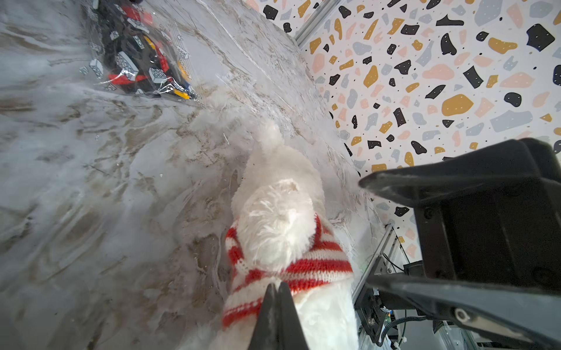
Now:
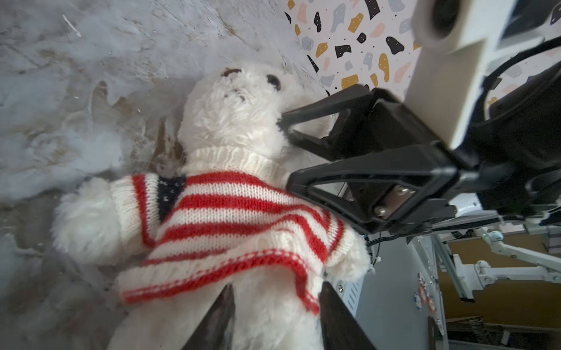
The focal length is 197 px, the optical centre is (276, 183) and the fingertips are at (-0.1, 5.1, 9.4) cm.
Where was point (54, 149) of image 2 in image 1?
[214, 210]
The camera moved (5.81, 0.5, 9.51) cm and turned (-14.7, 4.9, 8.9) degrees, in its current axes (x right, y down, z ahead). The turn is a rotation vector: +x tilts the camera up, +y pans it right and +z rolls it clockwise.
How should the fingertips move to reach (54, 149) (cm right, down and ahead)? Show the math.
Match in image 1: (214, 210)
Lens distortion: small
Corrected for the turn = (214, 210) rotated by (14.7, -4.9, -8.9) degrees = (197, 170)
Parallax in x = 197 − 54 = 143 px
Pixels from centre = 197 − 276 = -79 px
Depth = (focal length × move right − pixels from centre × move ahead) / parallax = (197 × 5.81 − (-79) × 9.51) / 143 = (1144.57 − (-751.29)) / 143 = 1895.86 / 143 = 13.3 cm
Right of the camera = (x − centre x) × depth / focal length = (54 − 276) × 13.3 / 197 = -15.0 cm
Down from the camera = (y − centre y) × depth / focal length = (149 − 183) × 13.3 / 197 = -2.3 cm
Offset = (right, down, depth) − fingertips = (-15.0, -2.3, 13.3) − (-0.1, 5.1, 9.4) = (-14.9, -7.4, 3.9) cm
If I closed now, would that point be between the fingertips? no
